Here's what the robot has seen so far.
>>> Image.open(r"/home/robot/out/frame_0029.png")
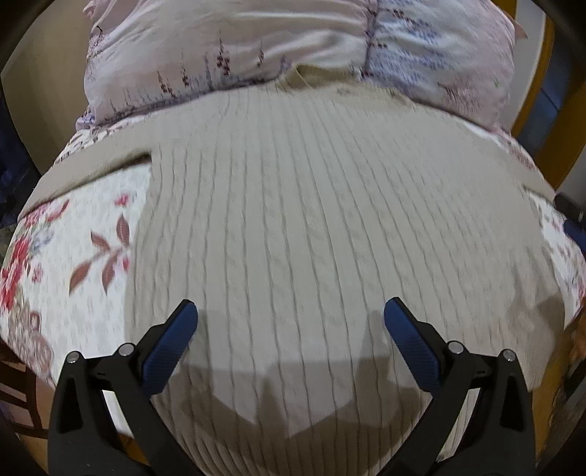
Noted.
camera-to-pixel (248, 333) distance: 11.6 cm
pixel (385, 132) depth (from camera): 24.1 cm
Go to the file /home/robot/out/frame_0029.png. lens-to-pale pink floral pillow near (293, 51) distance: 25.4 cm
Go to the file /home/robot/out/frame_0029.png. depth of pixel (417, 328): 7.9 cm
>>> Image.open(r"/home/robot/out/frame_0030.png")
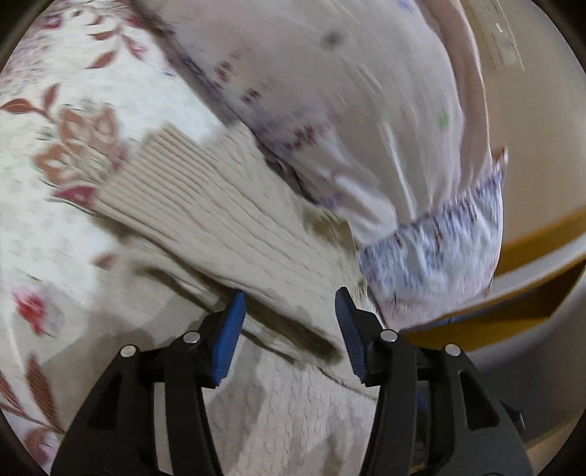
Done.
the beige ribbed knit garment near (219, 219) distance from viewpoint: 14.6 cm
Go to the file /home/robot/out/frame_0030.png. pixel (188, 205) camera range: 12.8 cm
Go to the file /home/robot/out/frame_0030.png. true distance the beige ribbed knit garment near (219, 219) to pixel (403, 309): 51.6 cm
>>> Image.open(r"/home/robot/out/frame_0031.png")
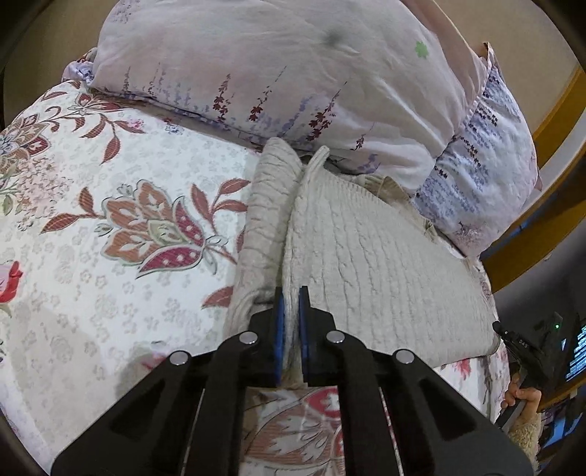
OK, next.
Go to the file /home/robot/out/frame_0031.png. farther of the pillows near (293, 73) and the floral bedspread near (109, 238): the pillows
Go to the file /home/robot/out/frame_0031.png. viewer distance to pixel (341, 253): 18.2 cm
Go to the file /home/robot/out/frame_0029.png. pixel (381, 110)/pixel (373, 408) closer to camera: pixel (373, 408)
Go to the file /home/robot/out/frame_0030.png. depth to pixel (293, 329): 17.3 cm
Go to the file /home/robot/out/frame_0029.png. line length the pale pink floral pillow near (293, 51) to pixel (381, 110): 16.3 cm
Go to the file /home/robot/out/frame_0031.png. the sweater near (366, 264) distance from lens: 18.8 cm
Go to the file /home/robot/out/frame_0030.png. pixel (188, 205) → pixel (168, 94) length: 11.3 cm
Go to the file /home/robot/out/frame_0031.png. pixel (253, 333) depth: 8.1 cm
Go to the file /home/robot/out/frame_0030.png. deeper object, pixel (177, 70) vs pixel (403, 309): pixel (403, 309)
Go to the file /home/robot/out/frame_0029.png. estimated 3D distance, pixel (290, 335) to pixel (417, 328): 6.6 cm
